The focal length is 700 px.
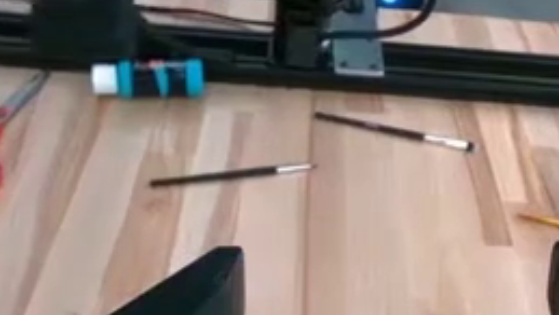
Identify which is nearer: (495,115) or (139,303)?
(139,303)

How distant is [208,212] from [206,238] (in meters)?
0.03

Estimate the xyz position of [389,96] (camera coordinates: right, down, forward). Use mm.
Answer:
(111, -61, 697)

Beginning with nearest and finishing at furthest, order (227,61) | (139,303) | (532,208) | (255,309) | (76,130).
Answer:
(139,303) → (255,309) → (532,208) → (76,130) → (227,61)

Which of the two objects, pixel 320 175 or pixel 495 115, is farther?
pixel 495 115

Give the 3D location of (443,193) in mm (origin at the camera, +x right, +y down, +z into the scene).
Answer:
(140, 30, 588)

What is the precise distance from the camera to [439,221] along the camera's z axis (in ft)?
1.84

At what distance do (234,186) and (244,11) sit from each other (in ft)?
0.93

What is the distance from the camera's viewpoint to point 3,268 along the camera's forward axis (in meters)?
0.51

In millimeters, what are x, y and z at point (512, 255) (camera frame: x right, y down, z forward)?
(182, 77, 533)

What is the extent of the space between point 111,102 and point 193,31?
129 mm

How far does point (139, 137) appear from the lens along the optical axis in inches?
24.82

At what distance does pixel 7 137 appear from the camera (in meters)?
0.62

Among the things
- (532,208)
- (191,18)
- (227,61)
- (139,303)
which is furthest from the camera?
(191,18)

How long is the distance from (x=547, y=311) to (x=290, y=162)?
9.61 inches

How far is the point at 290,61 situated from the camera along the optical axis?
696 mm

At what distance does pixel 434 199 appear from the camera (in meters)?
0.58

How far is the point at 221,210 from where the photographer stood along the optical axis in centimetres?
56.4

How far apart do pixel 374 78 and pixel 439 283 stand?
249 mm

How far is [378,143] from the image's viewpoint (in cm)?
63.8

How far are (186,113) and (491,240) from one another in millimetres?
298

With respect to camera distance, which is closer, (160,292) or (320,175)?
(160,292)

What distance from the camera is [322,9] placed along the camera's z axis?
2.161ft
